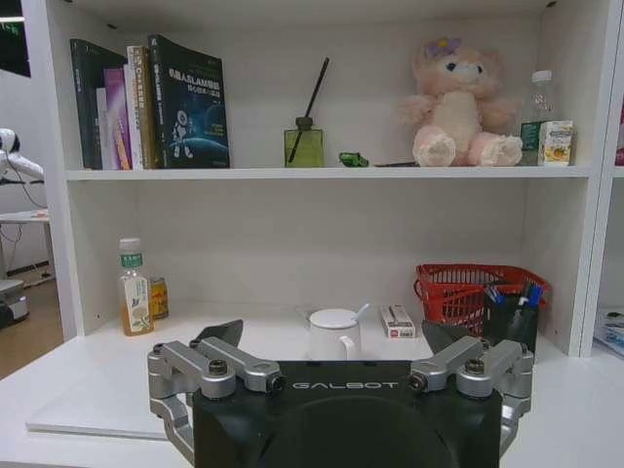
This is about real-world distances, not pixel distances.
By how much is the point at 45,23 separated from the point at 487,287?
31.70 inches

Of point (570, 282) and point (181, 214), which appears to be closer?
point (570, 282)

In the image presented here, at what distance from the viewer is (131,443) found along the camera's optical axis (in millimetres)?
483

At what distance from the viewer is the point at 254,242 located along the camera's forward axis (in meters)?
0.976

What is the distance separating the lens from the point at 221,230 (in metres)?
0.981

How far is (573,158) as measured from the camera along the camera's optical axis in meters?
0.690

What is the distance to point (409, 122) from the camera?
30.71 inches

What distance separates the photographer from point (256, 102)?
91.2 cm

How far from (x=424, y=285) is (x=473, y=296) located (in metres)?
0.096

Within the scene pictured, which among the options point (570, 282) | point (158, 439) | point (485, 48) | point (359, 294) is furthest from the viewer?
point (359, 294)

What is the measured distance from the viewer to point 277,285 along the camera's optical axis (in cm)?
98.8

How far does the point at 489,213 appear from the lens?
2.960 ft

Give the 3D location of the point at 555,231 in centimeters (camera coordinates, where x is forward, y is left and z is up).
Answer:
(75.7, -47.8, 1.5)

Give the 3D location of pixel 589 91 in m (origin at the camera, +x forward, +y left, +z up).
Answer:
(0.648, -0.467, 0.252)

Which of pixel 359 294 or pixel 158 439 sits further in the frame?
pixel 359 294

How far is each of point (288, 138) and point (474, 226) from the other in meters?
0.485

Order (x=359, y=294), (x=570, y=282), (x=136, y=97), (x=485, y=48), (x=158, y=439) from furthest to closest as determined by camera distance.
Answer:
(x=359, y=294), (x=485, y=48), (x=136, y=97), (x=570, y=282), (x=158, y=439)

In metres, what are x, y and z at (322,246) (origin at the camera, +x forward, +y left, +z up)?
(0.959, -0.019, -0.018)

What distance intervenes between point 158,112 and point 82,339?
490 mm

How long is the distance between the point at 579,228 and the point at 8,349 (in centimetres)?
310.5

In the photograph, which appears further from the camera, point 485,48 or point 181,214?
point 181,214

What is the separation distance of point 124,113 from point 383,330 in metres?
0.705

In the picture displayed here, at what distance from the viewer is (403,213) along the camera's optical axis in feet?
3.028
